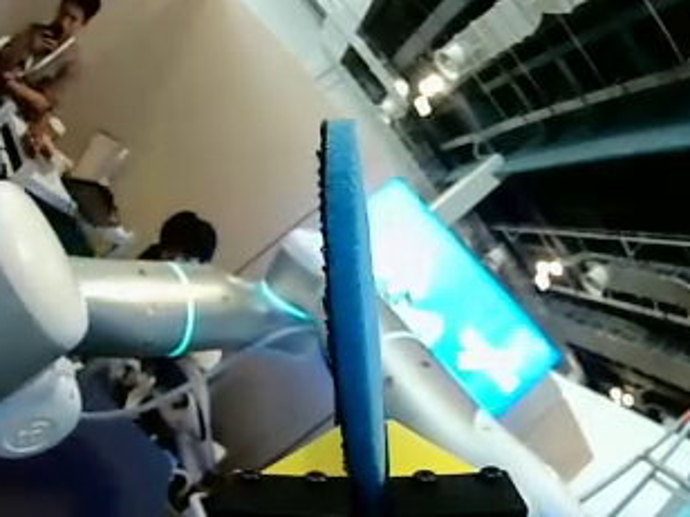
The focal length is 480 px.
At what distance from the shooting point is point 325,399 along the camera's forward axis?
2089mm

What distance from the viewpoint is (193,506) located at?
139.2 centimetres

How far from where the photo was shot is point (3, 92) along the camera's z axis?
5.526ft

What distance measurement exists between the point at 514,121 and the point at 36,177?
596.6 centimetres

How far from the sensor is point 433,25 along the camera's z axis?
5.867m

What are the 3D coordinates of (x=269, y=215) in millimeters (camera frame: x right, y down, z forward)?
(-343, -192, 2145)

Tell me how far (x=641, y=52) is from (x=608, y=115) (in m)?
1.064

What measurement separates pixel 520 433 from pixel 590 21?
4147 millimetres

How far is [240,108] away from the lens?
2164 mm

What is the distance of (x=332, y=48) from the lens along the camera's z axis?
7290mm

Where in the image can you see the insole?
(348, 276)

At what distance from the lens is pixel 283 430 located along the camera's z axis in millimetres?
2053

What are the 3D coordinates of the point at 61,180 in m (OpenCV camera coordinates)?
(-1.105, -0.291, 1.590)

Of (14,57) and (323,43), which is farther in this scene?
(323,43)

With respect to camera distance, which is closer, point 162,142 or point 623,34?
point 162,142

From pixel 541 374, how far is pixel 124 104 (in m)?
2.260

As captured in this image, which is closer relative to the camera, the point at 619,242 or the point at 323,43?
the point at 619,242

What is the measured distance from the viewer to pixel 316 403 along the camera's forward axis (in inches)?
82.00
